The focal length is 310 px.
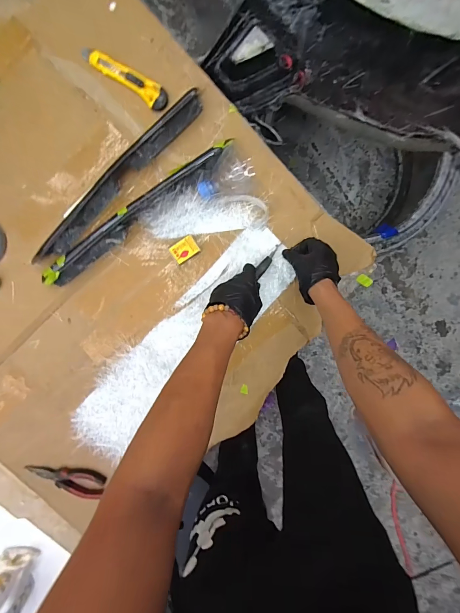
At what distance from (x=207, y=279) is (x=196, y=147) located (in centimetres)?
24.4

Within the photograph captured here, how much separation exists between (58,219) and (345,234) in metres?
0.531

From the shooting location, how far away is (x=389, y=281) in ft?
3.842

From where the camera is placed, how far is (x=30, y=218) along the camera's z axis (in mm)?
563

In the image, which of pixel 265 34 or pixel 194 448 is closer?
pixel 194 448

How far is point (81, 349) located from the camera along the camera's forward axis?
0.593 meters

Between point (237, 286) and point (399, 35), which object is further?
point (399, 35)

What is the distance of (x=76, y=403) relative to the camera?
599mm

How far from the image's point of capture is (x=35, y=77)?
1.743 feet

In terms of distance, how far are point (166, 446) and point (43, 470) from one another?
501mm

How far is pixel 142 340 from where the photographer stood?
60.0cm

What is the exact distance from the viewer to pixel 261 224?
1.871 ft

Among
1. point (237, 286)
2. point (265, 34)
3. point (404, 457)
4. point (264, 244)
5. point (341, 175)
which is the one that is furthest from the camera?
point (341, 175)

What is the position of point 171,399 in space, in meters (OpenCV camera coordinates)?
(-0.063, 0.100, 0.330)

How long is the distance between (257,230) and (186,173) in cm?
16.1

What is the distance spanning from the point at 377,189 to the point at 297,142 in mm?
342

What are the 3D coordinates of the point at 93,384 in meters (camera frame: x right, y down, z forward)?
(-0.270, 0.154, 0.609)

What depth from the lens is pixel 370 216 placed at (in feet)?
3.729

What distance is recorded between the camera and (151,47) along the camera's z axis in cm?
53.5

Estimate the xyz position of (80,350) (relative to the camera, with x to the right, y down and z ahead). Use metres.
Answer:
(-0.288, 0.086, 0.593)

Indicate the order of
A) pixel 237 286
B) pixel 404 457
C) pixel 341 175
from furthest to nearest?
pixel 341 175
pixel 237 286
pixel 404 457

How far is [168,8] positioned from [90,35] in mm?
735

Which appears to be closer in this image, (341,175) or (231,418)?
(231,418)
